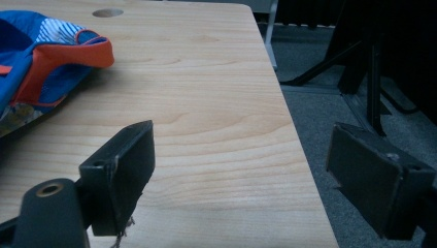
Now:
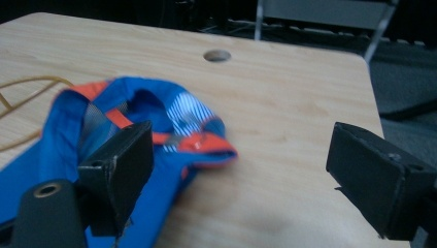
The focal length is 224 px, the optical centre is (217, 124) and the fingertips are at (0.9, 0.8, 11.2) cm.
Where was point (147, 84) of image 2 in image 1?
[2, 15]
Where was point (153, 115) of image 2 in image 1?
[20, 53]
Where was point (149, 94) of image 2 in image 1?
[9, 27]
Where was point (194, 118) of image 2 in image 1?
[65, 35]
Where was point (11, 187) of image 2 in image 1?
out of view
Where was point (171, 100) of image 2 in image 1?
[37, 29]
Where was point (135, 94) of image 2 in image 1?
out of view
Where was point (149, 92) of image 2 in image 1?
[7, 23]
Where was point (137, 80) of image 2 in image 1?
out of view
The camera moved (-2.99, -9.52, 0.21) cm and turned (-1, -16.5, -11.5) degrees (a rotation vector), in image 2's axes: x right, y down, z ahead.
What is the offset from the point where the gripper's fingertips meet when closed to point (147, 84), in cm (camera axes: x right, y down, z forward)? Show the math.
In image 1: (2, 15)
Lens distortion: small
Corrected for the turn = (2, 15) rotated by (1, 16.5, 11.5) degrees = (120, 2)
Parallax in y = 2 - 84 = -82 px
Pixels from centre = 2 - 124 = -122 px
Depth = (focal length * move down - pixels from centre * move ahead) / parallax = (224 * (-9.52) - (-122) * 0.21) / (-82) = (-2132.48 - (-25.62)) / (-82) = -2106.86 / (-82) = 25.7 cm
Right of the camera = (x - centre x) * depth / focal length = (147 - 217) * 25.7 / 224 = -8.0 cm
Down from the camera = (y - centre y) * depth / focal length = (84 - 124) * 25.7 / 224 = -4.6 cm
Offset = (right, down, depth) - fingertips = (-8.0, -4.6, 25.7) - (0.9, 0.8, 11.2) = (-8.9, -5.4, 14.5) cm
Is that point where the fingertips would close? no
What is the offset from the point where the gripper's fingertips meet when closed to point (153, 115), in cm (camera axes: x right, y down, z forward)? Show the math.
In image 1: (20, 53)
Lens distortion: small
Corrected for the turn = (20, 53) rotated by (1, 16.5, 11.5) degrees = (127, 35)
Parallax in y = 35 - 115 = -80 px
Pixels from centre = 35 - 124 = -89 px
Depth = (focal length * move down - pixels from centre * move ahead) / parallax = (224 * (-9.52) - (-89) * 0.21) / (-80) = (-2132.48 - (-18.69)) / (-80) = -2113.79 / (-80) = 26.4 cm
Right of the camera = (x - centre x) * depth / focal length = (153 - 217) * 26.4 / 224 = -7.5 cm
Down from the camera = (y - centre y) * depth / focal length = (115 - 124) * 26.4 / 224 = -1.1 cm
Offset = (right, down, depth) - fingertips = (-7.5, -1.1, 26.4) - (0.9, 0.8, 11.2) = (-8.4, -1.9, 15.2) cm
Is that point where the fingertips would close? no
